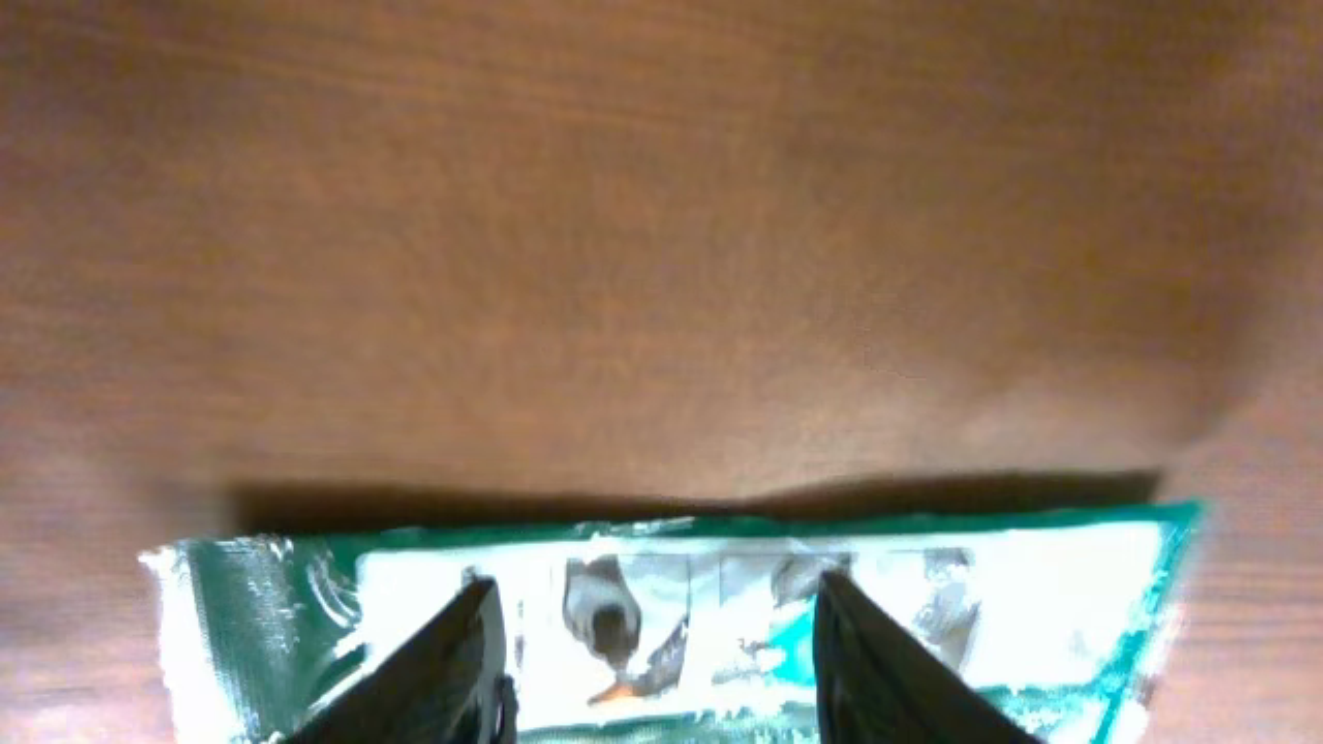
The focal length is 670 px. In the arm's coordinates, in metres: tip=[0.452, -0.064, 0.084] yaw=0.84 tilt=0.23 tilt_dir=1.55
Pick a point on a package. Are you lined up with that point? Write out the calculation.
Package: pixel (658, 610)
Spot straight below the gripper: (599, 394)
Error right in the picture ≈ 0.014 m
Error up in the picture ≈ -0.060 m
Picture right, in the arm's axes = (cos(yaw), sin(yaw)) = (cos(0.84), sin(0.84)) = (0.667, 0.745)
Picture up, in the arm's axes = (-sin(yaw), cos(yaw)) = (-0.745, 0.667)
Move = error right * picture right + error up * picture up = 0.014 * (0.667, 0.745) + (-0.060) * (-0.745, 0.667) = (0.054, -0.030) m
Target = tip + move = (0.452, -0.064) + (0.054, -0.030) = (0.506, -0.094) m
Length of the move = sqrt(0.054^2 + (-0.030)^2) = 0.062 m
Lined up (within 0.02 m)? 0.062 >= 0.02, so no
